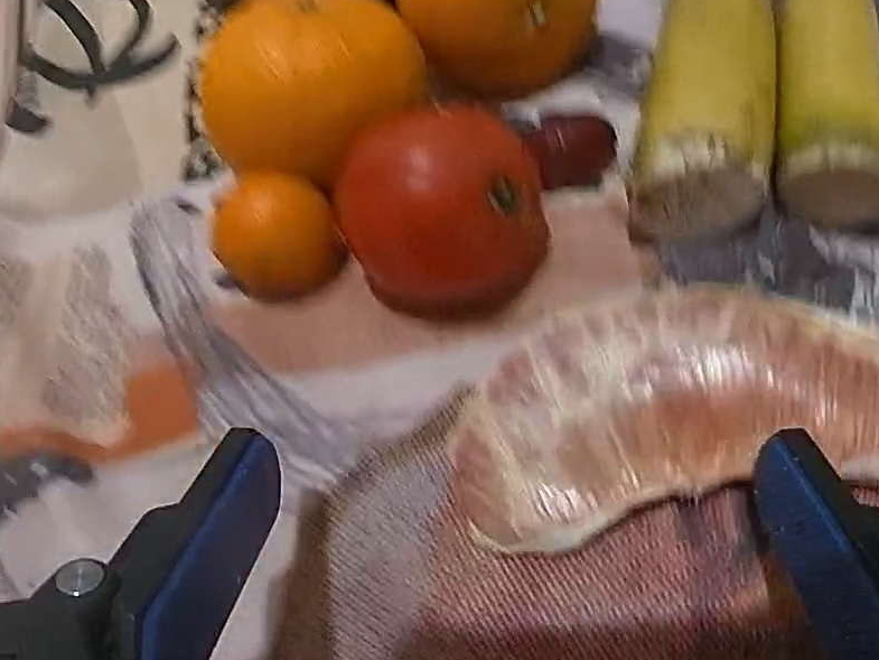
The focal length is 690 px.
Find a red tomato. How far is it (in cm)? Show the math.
Location: (443, 208)
Edge pixels: (341, 229), (542, 198)
Span in the image = sqrt((542 - 341)^2 + (229 - 198)^2) = 203 px
Real span: about 4.7 cm
Distance from the camera = focal length * real span / span in the image = 690 * 4.7 / 203 = 16.0 cm
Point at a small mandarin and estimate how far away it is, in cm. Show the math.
Location: (276, 233)
Edge pixels: (257, 173), (292, 299)
Span in the image = sqrt((292 - 257)^2 + (299 - 173)^2) = 131 px
Real span: about 3.4 cm
Distance from the camera = focal length * real span / span in the image = 690 * 3.4 / 131 = 17.9 cm
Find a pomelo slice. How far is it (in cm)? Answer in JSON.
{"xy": [716, 405], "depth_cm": 12.5}
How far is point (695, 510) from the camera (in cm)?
12.3
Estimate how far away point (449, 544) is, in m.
0.125
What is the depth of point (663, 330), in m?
0.131
